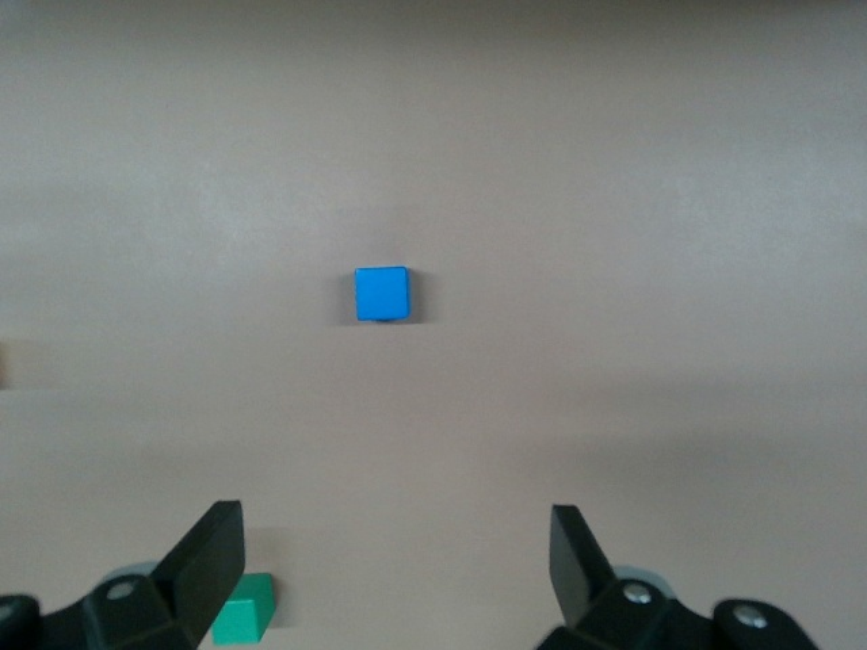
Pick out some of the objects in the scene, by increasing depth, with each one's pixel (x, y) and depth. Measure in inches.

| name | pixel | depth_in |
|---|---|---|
| blue cube | [382, 294] | 19.4 |
| green cube | [249, 610] | 21.0 |

